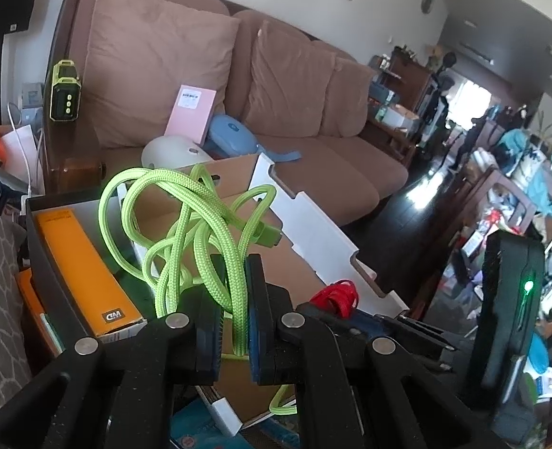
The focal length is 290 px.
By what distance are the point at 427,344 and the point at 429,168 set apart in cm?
438.0

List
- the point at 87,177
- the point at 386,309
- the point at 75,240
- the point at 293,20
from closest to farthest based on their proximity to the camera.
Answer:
the point at 75,240 → the point at 386,309 → the point at 87,177 → the point at 293,20

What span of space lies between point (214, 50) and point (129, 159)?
500 millimetres

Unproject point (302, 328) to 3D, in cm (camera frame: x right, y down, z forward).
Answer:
(0.8, 3.0, 8.2)

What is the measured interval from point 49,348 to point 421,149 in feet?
14.132

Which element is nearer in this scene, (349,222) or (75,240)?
(75,240)

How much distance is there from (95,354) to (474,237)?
147.6 centimetres

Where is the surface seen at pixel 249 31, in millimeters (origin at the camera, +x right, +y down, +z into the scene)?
(-86, -785, 1018)

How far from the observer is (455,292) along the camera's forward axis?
99.0 cm

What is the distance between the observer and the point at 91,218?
0.260 m

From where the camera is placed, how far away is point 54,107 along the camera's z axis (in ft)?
1.335

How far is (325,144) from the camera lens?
4.891 ft

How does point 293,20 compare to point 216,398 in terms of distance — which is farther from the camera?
point 293,20

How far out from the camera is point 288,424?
0.690ft

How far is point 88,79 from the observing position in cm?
61.7

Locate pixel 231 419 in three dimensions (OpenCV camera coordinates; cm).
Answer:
(-2.3, 12.5, 15.6)

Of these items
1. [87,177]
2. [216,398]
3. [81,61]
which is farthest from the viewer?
[81,61]

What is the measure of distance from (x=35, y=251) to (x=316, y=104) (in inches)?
56.77

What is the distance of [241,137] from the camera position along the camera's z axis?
850 millimetres

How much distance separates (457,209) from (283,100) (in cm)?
125.5

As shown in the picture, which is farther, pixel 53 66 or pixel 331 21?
pixel 331 21

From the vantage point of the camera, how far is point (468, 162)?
5.623 ft

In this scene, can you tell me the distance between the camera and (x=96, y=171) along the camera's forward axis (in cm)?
39.9
